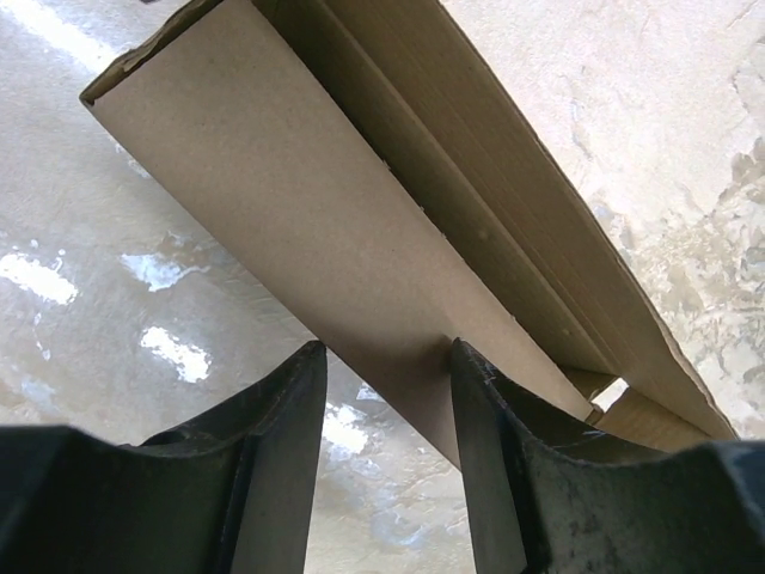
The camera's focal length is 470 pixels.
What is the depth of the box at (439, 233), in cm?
12.4
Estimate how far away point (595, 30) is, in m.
0.253
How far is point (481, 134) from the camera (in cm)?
12.3
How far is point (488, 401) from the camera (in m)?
0.094
